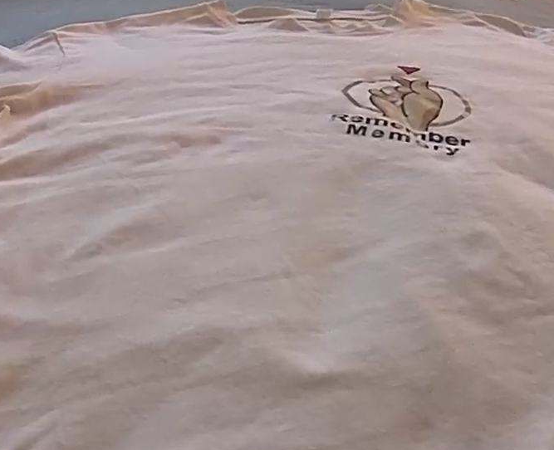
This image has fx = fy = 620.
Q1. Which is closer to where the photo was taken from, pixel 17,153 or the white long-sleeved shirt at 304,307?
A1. white long-sleeved shirt at 304,307

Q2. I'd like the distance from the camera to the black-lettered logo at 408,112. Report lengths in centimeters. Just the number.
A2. 35.0

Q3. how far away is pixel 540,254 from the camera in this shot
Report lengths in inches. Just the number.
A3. 9.3

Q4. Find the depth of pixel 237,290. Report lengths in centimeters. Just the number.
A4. 21.2

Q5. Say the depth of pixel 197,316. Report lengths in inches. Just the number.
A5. 7.9

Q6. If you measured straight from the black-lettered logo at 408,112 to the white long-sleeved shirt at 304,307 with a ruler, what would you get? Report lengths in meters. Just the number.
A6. 0.184

